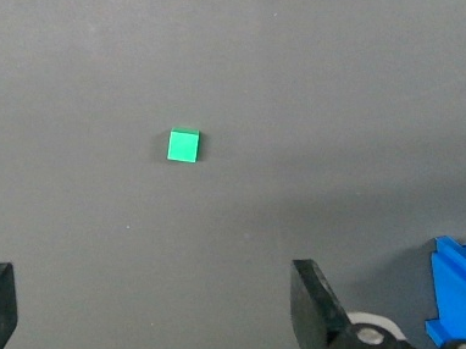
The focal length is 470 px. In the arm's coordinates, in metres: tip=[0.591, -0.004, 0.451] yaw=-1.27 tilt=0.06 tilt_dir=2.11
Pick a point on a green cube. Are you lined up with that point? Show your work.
Green cube: pixel (184, 139)
Spot straight below the gripper: (198, 125)
Gap right in the picture: about -0.016 m
Gap up in the picture: about -0.016 m
Picture right, in the arm's axes = (cos(yaw), sin(yaw)) = (cos(-1.27), sin(-1.27)) = (0.296, -0.955)
Picture up, in the arm's axes = (-sin(yaw), cos(yaw)) = (0.955, 0.296)
Move = gap right * picture right + gap up * picture up = -0.016 * (0.296, -0.955) + (-0.016) * (0.955, 0.296) = (-0.020, 0.011) m
Goal = tip + move = (0.591, -0.004) + (-0.020, 0.011) = (0.571, 0.007) m
Length of the move = sqrt((-0.020)^2 + 0.011^2) = 0.023 m
Lined up (within 0.02 m)? 0.023 >= 0.02, so no
